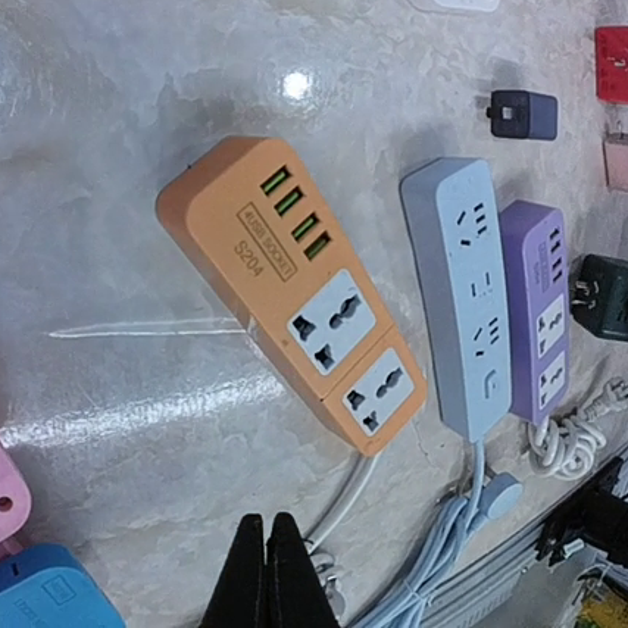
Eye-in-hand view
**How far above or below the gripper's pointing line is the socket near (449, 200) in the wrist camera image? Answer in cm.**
1.7 cm up.

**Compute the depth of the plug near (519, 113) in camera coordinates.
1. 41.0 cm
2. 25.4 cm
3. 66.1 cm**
2

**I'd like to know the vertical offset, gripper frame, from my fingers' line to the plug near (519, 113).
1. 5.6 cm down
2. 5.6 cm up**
2

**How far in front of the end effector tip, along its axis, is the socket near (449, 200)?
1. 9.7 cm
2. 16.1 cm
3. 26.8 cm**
2

